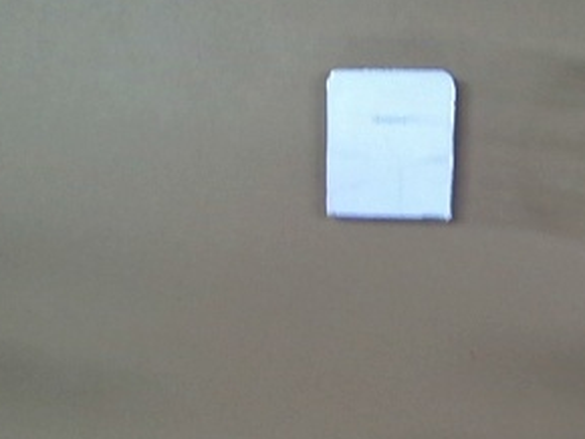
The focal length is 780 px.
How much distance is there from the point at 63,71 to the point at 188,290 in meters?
0.15

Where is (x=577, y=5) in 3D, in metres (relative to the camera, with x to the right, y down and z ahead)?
(0.165, -0.124, 0.446)

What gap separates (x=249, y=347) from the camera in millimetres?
500

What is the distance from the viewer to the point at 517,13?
17.85 inches

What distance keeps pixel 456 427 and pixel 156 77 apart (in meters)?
0.29

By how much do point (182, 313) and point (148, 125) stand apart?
0.388ft

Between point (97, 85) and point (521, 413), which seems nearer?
point (521, 413)

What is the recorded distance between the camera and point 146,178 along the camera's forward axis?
1.656 feet

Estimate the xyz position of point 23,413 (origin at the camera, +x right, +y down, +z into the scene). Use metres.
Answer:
(-0.178, 0.131, 0.535)

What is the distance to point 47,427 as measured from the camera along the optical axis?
0.53m

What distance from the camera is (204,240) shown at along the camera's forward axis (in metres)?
0.50

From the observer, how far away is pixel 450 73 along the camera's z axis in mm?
463

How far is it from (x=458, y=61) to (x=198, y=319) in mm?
226

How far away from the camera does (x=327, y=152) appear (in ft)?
1.55

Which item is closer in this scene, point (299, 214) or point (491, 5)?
point (491, 5)

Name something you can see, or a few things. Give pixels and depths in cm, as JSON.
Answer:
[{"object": "phone", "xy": [392, 143], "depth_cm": 46.1}]

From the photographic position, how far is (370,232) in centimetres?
48.0

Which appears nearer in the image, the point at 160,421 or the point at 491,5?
the point at 491,5
